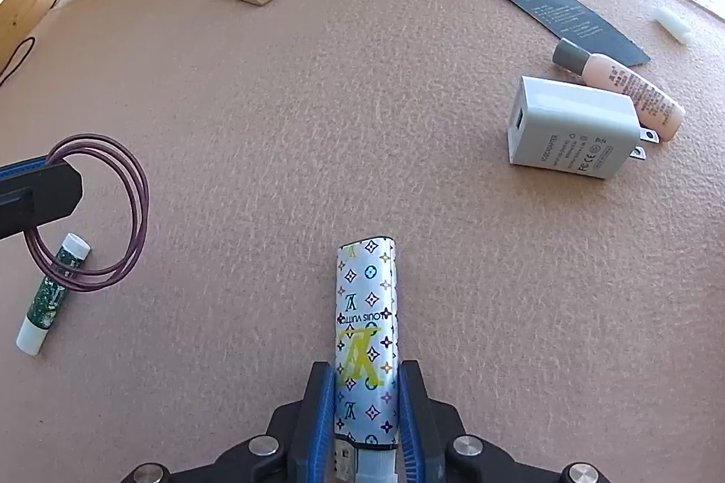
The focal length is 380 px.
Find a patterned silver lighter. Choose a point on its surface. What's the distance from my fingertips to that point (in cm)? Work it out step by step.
Where the fingertips would meet: at (365, 380), depth ~ 12.9 cm
Patterned silver lighter: at (365, 334), depth ~ 11.8 cm
Ahead = object depth - fingertip depth = 11.8 - 12.9 = -1.1 cm
Right of the fingertips ~ 0.0 cm
Down from the fingertips ~ -1.8 cm
Distance = sqrt(ahead**2 + right**2 + down**2) = sqrt((-1.1)**2 + 0.0**2 + (-1.8)**2) = 2.1 cm
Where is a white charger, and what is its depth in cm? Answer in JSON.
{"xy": [570, 129], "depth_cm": 11.2}
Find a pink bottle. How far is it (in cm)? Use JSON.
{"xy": [625, 85], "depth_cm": 12.9}
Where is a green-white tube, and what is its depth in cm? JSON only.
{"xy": [51, 294], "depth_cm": 14.7}
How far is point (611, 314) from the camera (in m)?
0.121
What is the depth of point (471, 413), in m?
0.120
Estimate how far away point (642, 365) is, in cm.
11.3
